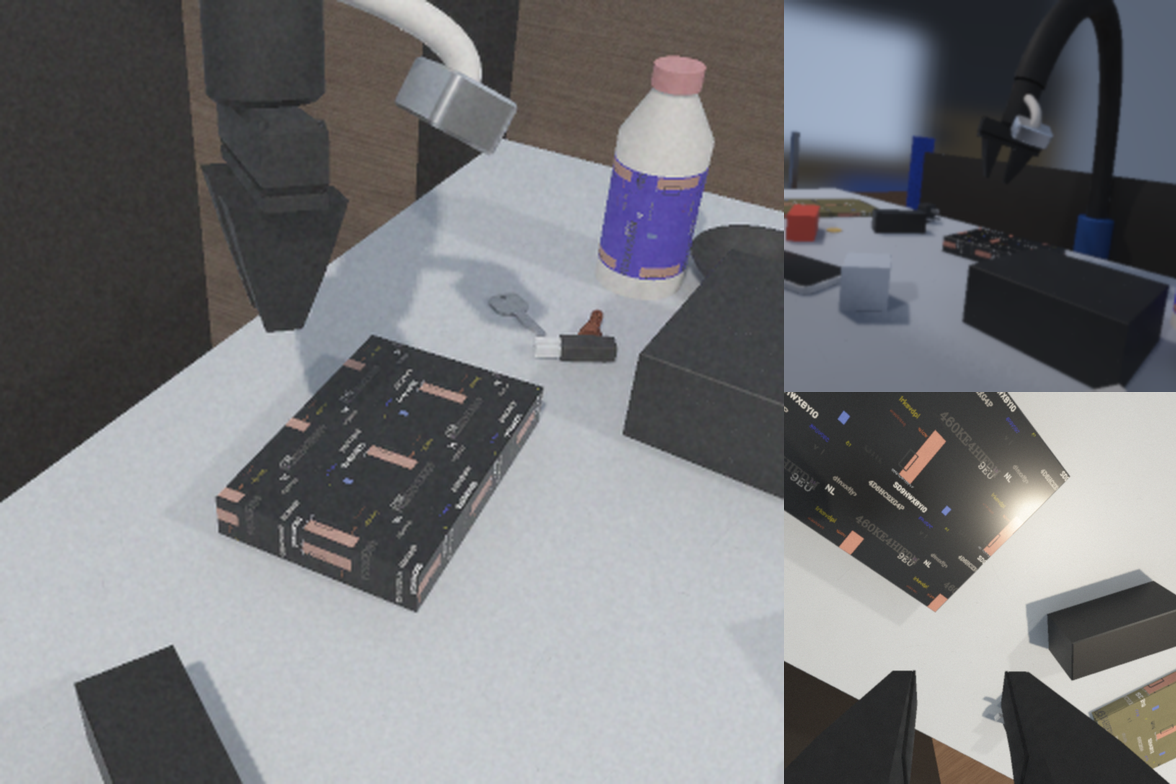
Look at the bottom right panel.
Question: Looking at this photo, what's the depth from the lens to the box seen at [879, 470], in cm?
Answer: About 14.0 cm

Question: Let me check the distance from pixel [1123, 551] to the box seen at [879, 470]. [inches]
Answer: About 7.1 in

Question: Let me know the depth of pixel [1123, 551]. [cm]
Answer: About 24.2 cm

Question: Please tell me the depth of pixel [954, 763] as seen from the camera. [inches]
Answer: About 58.8 in

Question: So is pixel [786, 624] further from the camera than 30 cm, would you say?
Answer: No

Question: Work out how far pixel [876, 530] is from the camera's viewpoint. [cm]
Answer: About 15.2 cm

